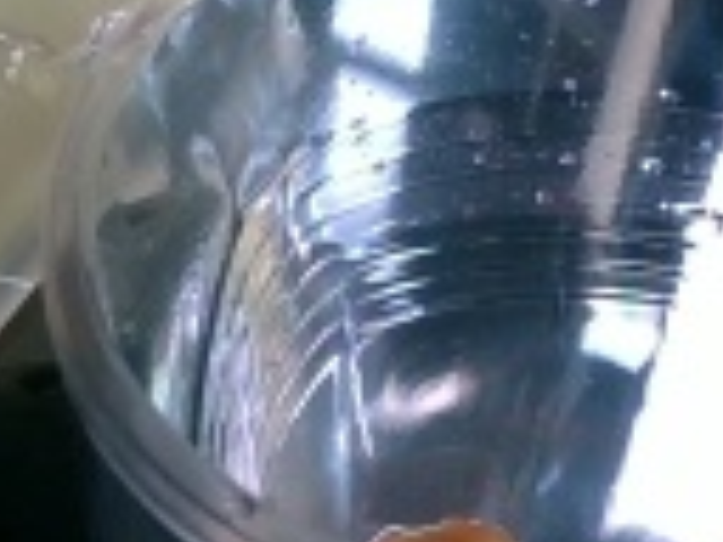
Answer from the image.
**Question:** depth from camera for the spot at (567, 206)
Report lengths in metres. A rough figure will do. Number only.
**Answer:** 0.13

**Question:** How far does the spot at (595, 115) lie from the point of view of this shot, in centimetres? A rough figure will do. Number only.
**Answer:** 13

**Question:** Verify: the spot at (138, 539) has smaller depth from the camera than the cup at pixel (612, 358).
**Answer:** Yes

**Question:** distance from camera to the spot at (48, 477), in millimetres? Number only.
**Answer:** 74

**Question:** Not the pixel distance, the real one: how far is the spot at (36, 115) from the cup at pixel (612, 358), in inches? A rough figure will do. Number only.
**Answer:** 3

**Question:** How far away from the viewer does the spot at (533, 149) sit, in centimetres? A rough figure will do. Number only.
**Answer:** 13

